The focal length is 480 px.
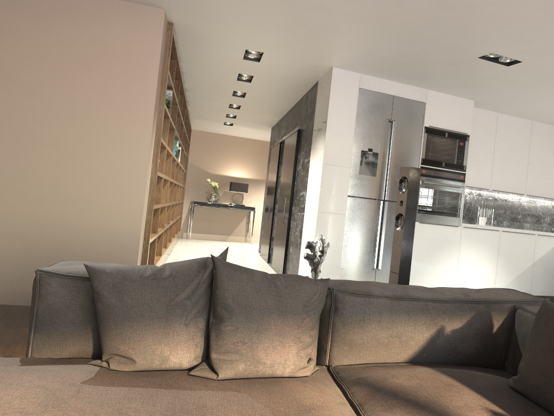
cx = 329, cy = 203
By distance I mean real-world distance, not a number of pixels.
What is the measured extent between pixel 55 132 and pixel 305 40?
223cm

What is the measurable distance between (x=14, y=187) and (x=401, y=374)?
11.3 feet

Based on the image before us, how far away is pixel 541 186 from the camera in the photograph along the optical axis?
21.7 feet

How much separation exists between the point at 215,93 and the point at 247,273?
5.81 m

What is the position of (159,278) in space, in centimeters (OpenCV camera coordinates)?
(-57, 25, 159)

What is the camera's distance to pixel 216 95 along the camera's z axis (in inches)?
278

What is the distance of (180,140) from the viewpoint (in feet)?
24.0

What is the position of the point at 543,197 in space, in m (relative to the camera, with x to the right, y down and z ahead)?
(2.99, -0.07, 6.65)

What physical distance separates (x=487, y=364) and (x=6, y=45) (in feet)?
13.2

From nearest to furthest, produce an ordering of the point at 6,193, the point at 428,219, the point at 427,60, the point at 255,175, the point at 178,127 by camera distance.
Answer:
the point at 6,193
the point at 427,60
the point at 428,219
the point at 178,127
the point at 255,175

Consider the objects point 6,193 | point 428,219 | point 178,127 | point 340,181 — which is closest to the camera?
point 6,193

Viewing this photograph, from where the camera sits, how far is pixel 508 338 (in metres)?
2.04

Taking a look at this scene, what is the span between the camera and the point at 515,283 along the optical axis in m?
6.15

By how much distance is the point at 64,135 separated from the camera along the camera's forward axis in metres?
3.77

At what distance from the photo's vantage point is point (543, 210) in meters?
7.11

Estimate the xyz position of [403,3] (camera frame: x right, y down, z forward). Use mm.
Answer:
(530, -1414, 3373)

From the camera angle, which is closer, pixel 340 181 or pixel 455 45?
pixel 455 45

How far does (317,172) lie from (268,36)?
1541mm

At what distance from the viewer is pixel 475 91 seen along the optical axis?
541 cm

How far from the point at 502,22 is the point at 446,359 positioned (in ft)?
8.67

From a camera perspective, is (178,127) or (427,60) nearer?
(427,60)

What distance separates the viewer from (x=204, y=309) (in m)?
1.61

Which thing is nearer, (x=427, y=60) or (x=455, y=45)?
(x=455, y=45)
